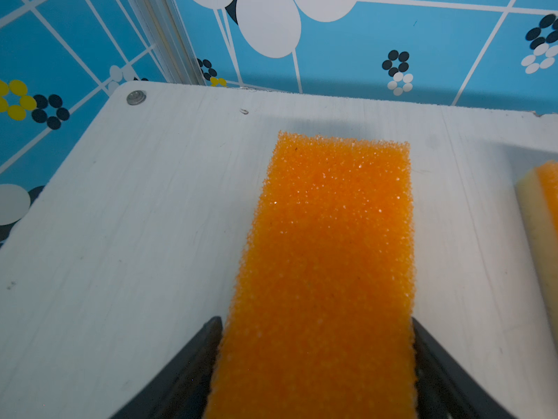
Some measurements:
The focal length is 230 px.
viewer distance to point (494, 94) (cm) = 31
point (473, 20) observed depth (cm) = 24
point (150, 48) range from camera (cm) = 35
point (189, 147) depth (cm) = 15
